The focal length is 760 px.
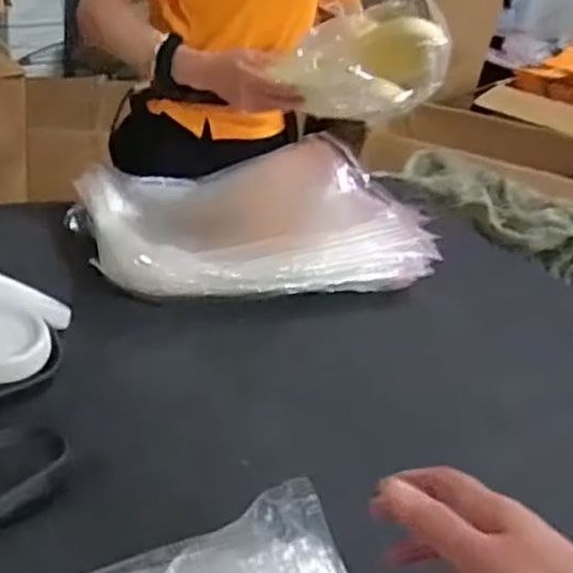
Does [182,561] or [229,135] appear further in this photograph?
[229,135]

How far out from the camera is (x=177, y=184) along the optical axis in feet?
3.53

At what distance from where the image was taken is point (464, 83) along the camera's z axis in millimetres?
2791

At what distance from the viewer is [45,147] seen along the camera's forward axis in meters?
2.42

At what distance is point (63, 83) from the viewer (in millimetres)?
2371

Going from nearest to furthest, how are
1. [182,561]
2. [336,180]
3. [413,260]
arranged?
[182,561]
[413,260]
[336,180]

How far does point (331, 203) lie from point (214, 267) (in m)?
0.27

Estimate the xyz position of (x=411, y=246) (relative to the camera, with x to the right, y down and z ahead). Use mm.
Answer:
(155, -52, 971)

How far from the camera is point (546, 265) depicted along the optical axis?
122.6 cm

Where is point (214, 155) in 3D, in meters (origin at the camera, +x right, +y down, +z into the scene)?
(-0.116, -0.209, 1.198)

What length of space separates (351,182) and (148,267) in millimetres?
412

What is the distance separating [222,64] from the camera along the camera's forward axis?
3.306 ft

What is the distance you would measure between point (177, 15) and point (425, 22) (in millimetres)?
391

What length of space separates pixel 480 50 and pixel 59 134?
59.57 inches

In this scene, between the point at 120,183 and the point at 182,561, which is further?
the point at 120,183

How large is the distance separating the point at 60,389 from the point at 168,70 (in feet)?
1.65

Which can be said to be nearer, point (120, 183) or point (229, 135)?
point (120, 183)

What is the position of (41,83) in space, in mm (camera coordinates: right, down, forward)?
(-788, -654, 2362)

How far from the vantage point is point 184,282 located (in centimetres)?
83.0

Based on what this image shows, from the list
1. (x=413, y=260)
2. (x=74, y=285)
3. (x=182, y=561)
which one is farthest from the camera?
(x=413, y=260)

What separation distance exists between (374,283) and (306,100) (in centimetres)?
25.6

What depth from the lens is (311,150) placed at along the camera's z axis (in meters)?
1.17

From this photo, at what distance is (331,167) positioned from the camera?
1138 millimetres
